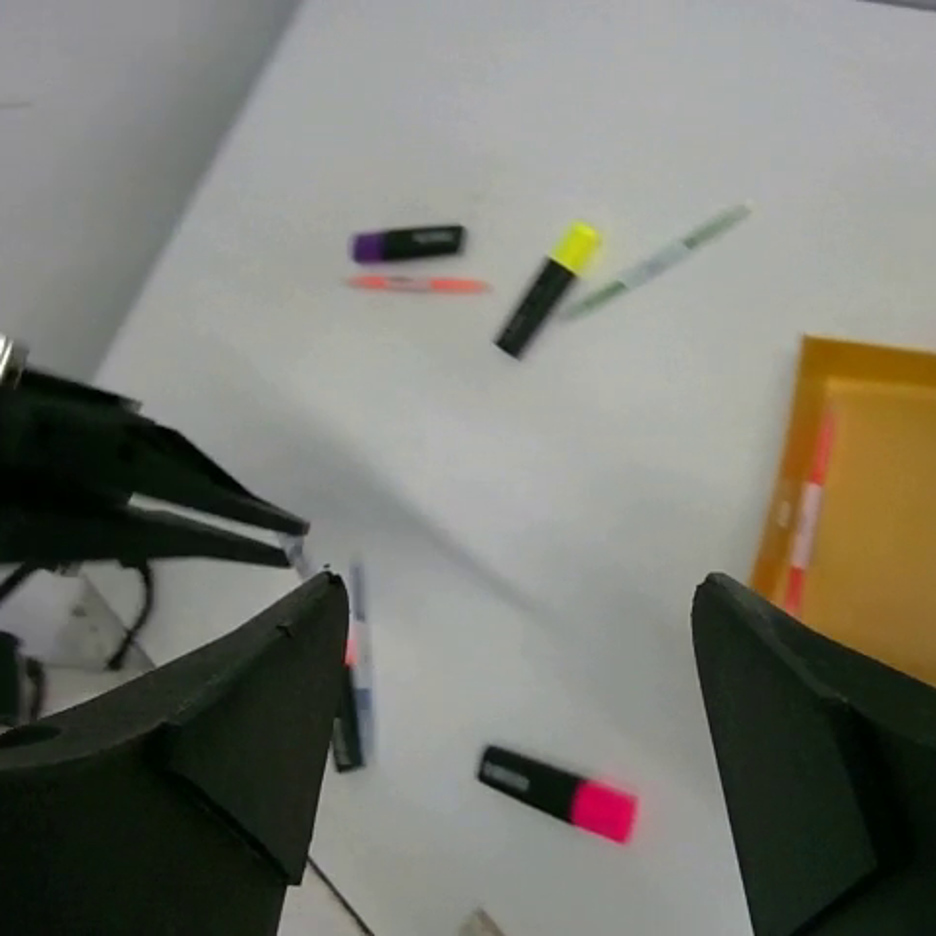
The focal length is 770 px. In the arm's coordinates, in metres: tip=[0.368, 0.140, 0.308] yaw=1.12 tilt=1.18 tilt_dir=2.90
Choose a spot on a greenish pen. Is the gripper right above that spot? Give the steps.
Greenish pen: at (658, 260)
Where the gripper would land: (792, 655)
Error right in the picture ~ -0.063 m
Error up in the picture ~ 0.265 m
Picture right, in the arm's axes = (cos(yaw), sin(yaw)) = (cos(1.12), sin(1.12)) = (0.436, 0.900)
Picture up, in the arm's axes = (-sin(yaw), cos(yaw)) = (-0.900, 0.436)
Move = error right * picture right + error up * picture up = -0.063 * (0.436, 0.900) + 0.265 * (-0.900, 0.436) = (-0.266, 0.059) m
Goal = tip + move = (0.368, 0.140) + (-0.266, 0.059) = (0.102, 0.199) m
Distance to move = sqrt((-0.266)**2 + 0.059**2) = 0.272 m
Lined up (within 0.02 m)? 0.272 >= 0.02, so no
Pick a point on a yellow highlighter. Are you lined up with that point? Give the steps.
Yellow highlighter: at (546, 287)
Where the gripper would land: (792, 655)
Error right in the picture ~ -0.142 m
Error up in the picture ~ 0.259 m
Picture right, in the arm's axes = (cos(yaw), sin(yaw)) = (cos(1.12), sin(1.12)) = (0.436, 0.900)
Picture up, in the arm's axes = (-sin(yaw), cos(yaw)) = (-0.900, 0.436)
Move = error right * picture right + error up * picture up = -0.142 * (0.436, 0.900) + 0.259 * (-0.900, 0.436) = (-0.295, -0.015) m
Goal = tip + move = (0.368, 0.140) + (-0.295, -0.015) = (0.073, 0.125) m
Distance to move = sqrt((-0.295)**2 + (-0.015)**2) = 0.295 m
Lined up (within 0.02 m)? 0.295 >= 0.02, so no
